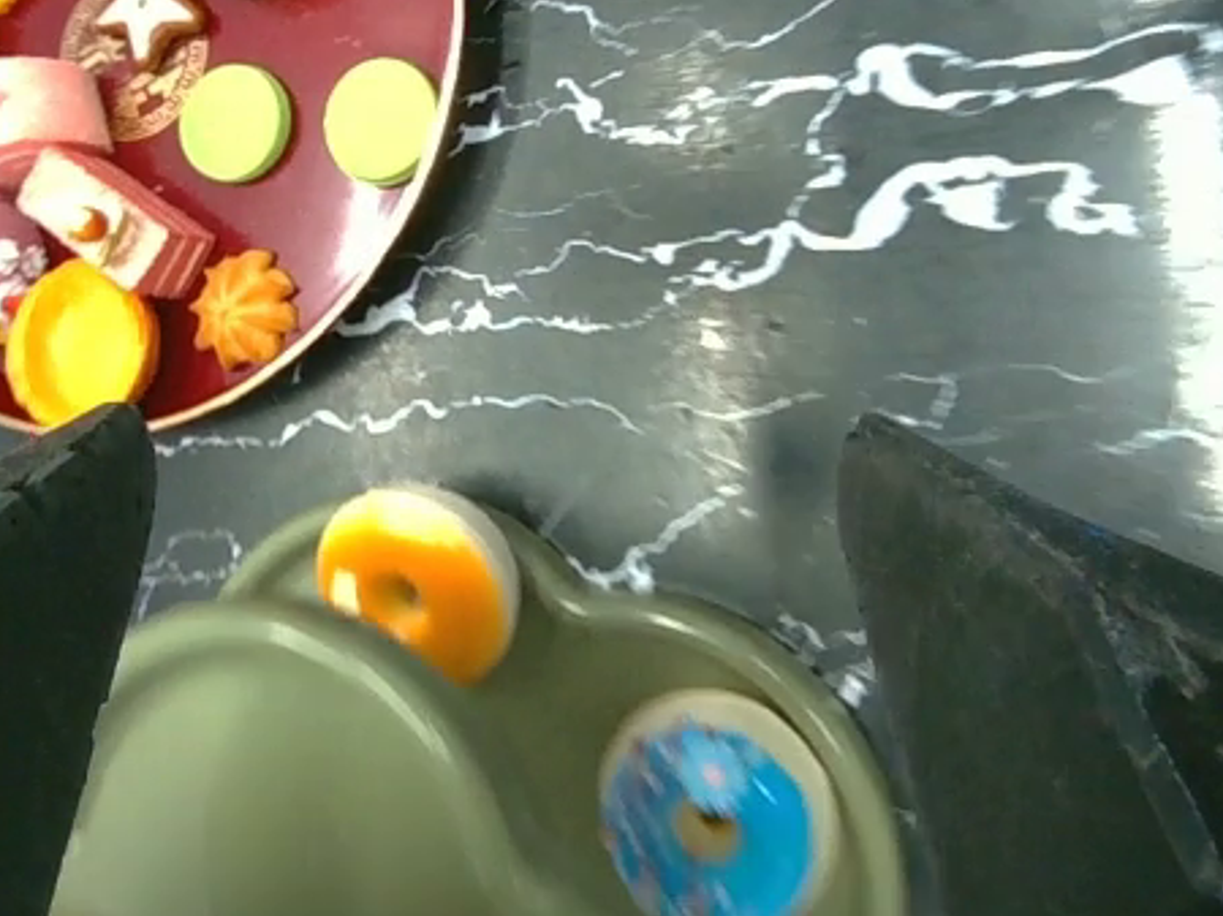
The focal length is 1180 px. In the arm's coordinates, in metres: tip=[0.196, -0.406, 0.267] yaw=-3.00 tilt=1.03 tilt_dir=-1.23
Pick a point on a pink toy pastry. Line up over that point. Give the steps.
Pink toy pastry: at (110, 218)
Where the gripper would land: (739, 424)
Offset right in the picture ~ -0.214 m
Offset up in the picture ~ 0.073 m
Picture right, in the arm's axes = (cos(yaw), sin(yaw)) = (cos(-3.00), sin(-3.00)) = (-0.990, -0.141)
Picture up, in the arm's axes = (-sin(yaw), cos(yaw)) = (0.141, -0.990)
Move = offset right * picture right + offset up * picture up = -0.214 * (-0.990, -0.141) + 0.073 * (0.141, -0.990) = (0.222, -0.042) m
Target = tip + move = (0.196, -0.406) + (0.222, -0.042) = (0.418, -0.448) m
Distance to move = sqrt(0.222**2 + (-0.042)**2) = 0.226 m
Already lined up (within 0.02 m)? 0.226 >= 0.02, so no
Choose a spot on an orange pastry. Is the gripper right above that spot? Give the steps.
Orange pastry: at (245, 313)
Where the gripper would land: (739, 424)
Offset right in the picture ~ -0.175 m
Offset up in the picture ~ 0.040 m
Picture right, in the arm's axes = (cos(yaw), sin(yaw)) = (cos(-3.00), sin(-3.00)) = (-0.990, -0.141)
Picture up, in the arm's axes = (-sin(yaw), cos(yaw)) = (0.141, -0.990)
Move = offset right * picture right + offset up * picture up = -0.175 * (-0.990, -0.141) + 0.040 * (0.141, -0.990) = (0.179, -0.015) m
Target = tip + move = (0.196, -0.406) + (0.179, -0.015) = (0.375, -0.421) m
Distance to move = sqrt(0.179**2 + (-0.015)**2) = 0.180 m
Lined up (within 0.02 m)? 0.180 >= 0.02, so no
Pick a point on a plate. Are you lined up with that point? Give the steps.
Plate: at (373, 4)
Where the gripper would land: (739, 424)
Offset right in the picture ~ -0.128 m
Offset up in the picture ~ 0.153 m
Picture right, in the arm's axes = (cos(yaw), sin(yaw)) = (cos(-3.00), sin(-3.00)) = (-0.990, -0.141)
Picture up, in the arm's axes = (-sin(yaw), cos(yaw)) = (0.141, -0.990)
Move = offset right * picture right + offset up * picture up = -0.128 * (-0.990, -0.141) + 0.153 * (0.141, -0.990) = (0.148, -0.133) m
Target = tip + move = (0.196, -0.406) + (0.148, -0.133) = (0.344, -0.539) m
Distance to move = sqrt(0.148**2 + (-0.133)**2) = 0.199 m
Lined up (within 0.02 m)? 0.199 >= 0.02, so no
